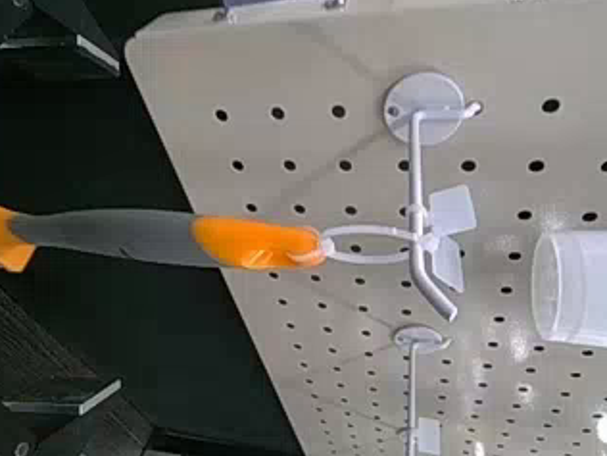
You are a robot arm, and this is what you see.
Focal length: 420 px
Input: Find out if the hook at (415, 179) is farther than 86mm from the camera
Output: Yes.
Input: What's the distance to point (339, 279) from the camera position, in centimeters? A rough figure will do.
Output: Around 27cm.
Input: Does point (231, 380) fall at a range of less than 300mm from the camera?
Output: No.
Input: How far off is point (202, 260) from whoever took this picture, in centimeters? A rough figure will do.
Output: That's 14cm.
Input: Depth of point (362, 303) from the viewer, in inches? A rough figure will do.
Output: It's roughly 11in from the lens.
